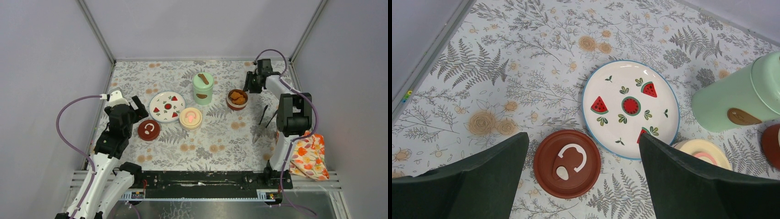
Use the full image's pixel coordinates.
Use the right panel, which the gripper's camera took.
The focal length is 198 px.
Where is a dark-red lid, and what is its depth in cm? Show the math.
Location: (567, 163)
Edge pixels: (567, 129), (567, 198)
Size in pixels = 198 − 129 = 69 px
True size ≈ 11.2 cm
Distance = focal length × true size ÷ size in pixels = 198 × 11.2 ÷ 69 = 32.1 cm
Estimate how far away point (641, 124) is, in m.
0.391
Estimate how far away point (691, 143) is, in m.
0.337
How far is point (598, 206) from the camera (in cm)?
33.6
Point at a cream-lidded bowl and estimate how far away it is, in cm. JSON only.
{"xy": [703, 151], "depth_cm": 33.9}
